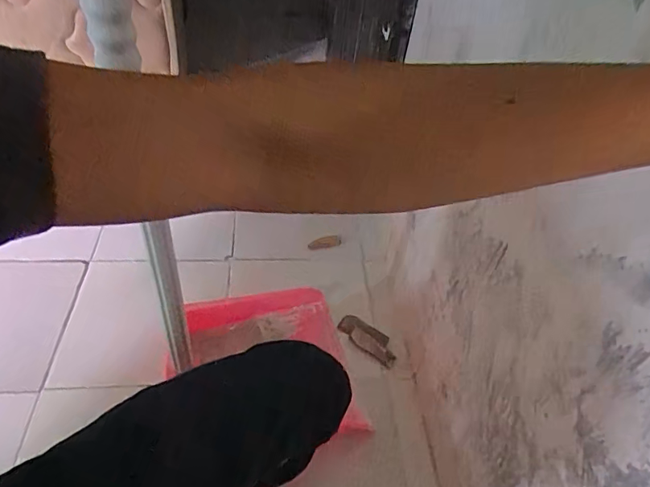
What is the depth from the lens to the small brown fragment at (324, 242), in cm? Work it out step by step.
Edge pixels: (307, 246), (341, 239)
Real span across the line of sight ≈ 7.9 cm
Apparent span = √((341 - 307)² + (246 - 239)²) = 35 px
Focal length ≈ 460 px
Distance from the camera = focal length × real span / apparent span = 460 × 7.9 / 35 = 103.8 cm
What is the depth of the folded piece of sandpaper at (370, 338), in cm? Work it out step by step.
Edge pixels: (340, 319), (396, 358)
Real span across the line of sight ≈ 13.6 cm
Apparent span = √((396 - 340)² + (358 - 319)²) = 68 px
Distance from the camera = focal length × real span / apparent span = 460 × 13.6 / 68 = 92.0 cm
